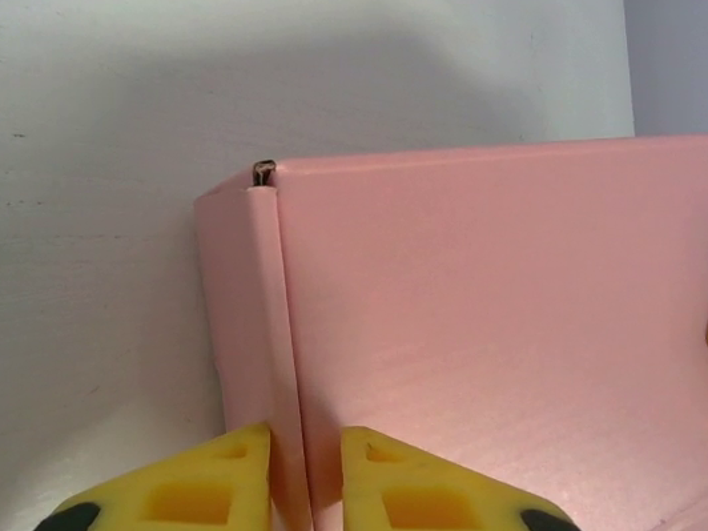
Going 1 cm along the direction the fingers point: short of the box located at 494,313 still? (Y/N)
Y
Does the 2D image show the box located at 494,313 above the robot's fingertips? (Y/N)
Y
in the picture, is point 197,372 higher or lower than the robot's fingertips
higher
